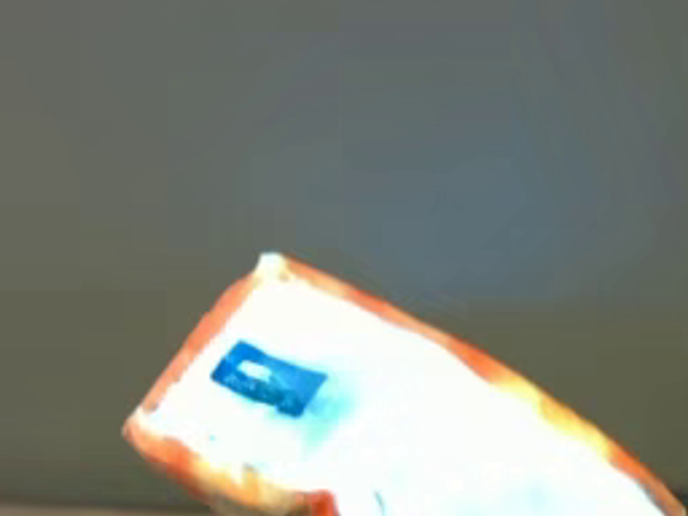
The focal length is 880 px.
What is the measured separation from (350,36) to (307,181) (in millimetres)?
57

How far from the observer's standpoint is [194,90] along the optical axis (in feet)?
0.991

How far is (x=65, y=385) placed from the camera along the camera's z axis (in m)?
0.409

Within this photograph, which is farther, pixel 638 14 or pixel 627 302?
pixel 627 302

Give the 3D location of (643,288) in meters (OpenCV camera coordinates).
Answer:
(0.111, 0.011, 0.312)

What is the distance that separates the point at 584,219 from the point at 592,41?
0.213 ft

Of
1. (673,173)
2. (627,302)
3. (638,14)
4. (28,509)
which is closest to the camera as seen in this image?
(638,14)

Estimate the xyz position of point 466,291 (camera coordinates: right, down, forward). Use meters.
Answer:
(0.047, 0.013, 0.331)

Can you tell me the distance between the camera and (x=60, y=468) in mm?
448

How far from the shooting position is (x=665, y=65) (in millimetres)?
260

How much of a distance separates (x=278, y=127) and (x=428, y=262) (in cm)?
7.2

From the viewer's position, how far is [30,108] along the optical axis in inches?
12.63

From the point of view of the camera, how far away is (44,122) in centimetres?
32.3

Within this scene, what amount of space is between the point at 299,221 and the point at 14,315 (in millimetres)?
138

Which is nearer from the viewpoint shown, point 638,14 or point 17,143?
point 638,14

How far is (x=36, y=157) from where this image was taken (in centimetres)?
33.4

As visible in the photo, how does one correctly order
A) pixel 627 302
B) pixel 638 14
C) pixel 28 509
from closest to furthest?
pixel 638 14
pixel 627 302
pixel 28 509

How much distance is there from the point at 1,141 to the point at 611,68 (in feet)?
0.688

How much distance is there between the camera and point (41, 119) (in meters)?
0.323

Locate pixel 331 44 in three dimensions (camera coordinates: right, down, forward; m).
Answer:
(-0.002, -0.065, 0.281)

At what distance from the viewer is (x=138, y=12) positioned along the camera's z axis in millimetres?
290

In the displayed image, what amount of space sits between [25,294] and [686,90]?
0.268m

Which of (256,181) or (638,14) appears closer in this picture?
(638,14)
